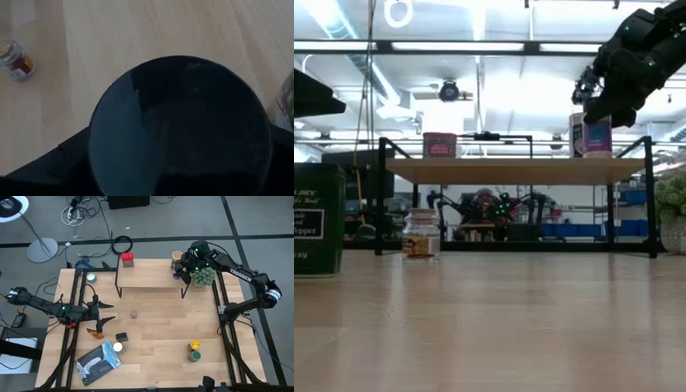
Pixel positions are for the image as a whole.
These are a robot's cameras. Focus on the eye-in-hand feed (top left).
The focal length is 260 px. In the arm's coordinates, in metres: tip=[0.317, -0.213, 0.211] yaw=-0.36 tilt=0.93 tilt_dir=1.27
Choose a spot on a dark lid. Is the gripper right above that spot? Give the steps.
Dark lid: pixel (180, 138)
Going straight down, the gripper lands at: (179, 122)
Gap right in the picture ≈ 0.000 m
Gap up in the picture ≈ -0.019 m
Picture right, in the arm's axes = (cos(yaw), sin(yaw)) = (cos(-0.36), sin(-0.36)) = (0.936, -0.352)
Picture up, in the arm's axes = (-sin(yaw), cos(yaw)) = (0.352, 0.936)
Move = gap right · picture right + gap up · picture up = 0.000 · (0.936, -0.352) + (-0.019) · (0.352, 0.936) = (-0.007, -0.018) m
Goal = tip + move = (0.317, -0.213) + (-0.007, -0.018) = (0.310, -0.231) m
Length of the move = √((-0.007)² + (-0.018)²) = 0.019 m
Lined up (within 0.02 m)? 0.019 < 0.02, so yes
